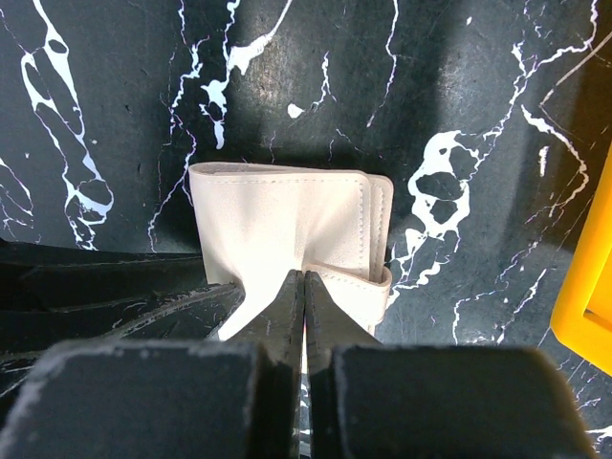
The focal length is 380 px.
camera range to the surface at (80,189) (m):
0.177
camera range to the surface at (339,166) (m):
0.147
camera range to the surface at (247,33) (m):
0.130
camera range to the surface at (138,216) (m):
0.179
camera range to the surface at (578,280) (m):
0.118
